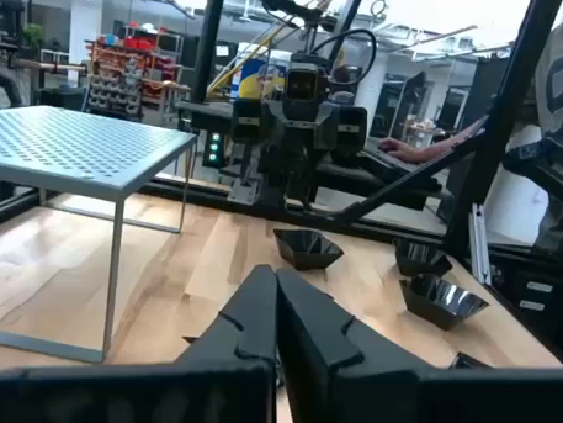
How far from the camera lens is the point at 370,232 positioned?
27.36 inches

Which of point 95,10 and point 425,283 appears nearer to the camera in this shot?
point 425,283

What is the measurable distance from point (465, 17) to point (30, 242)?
359.2cm

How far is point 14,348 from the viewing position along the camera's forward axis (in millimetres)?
292

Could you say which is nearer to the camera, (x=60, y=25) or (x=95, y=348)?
(x=95, y=348)

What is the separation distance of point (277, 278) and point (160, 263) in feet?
1.261

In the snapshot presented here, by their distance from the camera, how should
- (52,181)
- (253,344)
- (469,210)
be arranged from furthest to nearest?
(469,210) > (52,181) > (253,344)

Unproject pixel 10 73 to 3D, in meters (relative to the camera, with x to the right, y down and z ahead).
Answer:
(-2.067, -1.056, 2.842)

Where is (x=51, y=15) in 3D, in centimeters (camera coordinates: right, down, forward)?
(-183.5, -156.5, 300.1)

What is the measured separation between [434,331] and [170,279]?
299 millimetres

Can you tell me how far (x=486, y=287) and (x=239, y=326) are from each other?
627 mm

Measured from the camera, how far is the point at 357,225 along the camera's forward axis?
0.704 meters

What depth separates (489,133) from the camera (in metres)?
0.690

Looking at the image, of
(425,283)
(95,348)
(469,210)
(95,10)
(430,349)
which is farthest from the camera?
(95,10)

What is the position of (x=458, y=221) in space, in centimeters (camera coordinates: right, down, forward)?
(29.5, 1.7, 69.9)

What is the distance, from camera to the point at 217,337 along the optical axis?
6.6cm

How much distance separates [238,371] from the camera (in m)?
0.036

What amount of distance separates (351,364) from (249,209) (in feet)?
1.974

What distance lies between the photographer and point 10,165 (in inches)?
10.10

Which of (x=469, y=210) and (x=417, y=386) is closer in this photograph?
(x=417, y=386)

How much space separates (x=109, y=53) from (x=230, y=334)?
2990 millimetres

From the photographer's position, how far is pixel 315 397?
0.228 ft

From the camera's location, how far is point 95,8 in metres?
2.999
